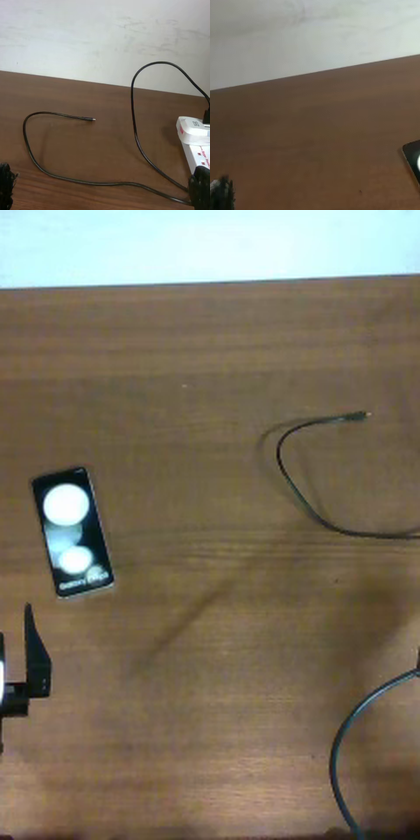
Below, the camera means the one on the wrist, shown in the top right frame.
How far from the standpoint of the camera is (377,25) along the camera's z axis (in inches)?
22.21

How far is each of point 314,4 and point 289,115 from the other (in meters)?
0.232

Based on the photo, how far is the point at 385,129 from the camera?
1.300 ft

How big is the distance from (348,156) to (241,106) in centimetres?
30.3

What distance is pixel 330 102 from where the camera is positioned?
51.1cm

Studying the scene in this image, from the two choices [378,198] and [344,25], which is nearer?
[378,198]

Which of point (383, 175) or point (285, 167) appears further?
point (285, 167)

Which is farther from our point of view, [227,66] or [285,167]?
[227,66]

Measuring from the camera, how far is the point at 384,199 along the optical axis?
0.972 ft

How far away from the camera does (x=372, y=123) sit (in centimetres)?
41.8

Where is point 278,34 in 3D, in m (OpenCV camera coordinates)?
(-0.073, -0.150, 0.618)

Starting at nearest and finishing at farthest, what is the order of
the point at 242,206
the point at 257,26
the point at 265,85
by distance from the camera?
the point at 242,206, the point at 257,26, the point at 265,85

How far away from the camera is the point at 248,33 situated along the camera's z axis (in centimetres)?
63.0

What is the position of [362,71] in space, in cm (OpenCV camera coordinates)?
(10.0, -7.0, 58.4)

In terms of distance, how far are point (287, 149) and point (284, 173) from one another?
50 mm

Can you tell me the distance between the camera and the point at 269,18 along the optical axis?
0.603m

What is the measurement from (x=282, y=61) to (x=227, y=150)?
25.1cm

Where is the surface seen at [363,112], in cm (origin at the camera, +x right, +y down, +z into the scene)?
(7.9, 1.2, 45.2)

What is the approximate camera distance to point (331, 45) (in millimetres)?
607

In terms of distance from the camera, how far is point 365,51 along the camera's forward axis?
23.57 inches

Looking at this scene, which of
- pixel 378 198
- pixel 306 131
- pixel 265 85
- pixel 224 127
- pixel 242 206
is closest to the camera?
pixel 378 198

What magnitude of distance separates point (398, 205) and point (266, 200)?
0.159 m

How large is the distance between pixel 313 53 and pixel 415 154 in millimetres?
361
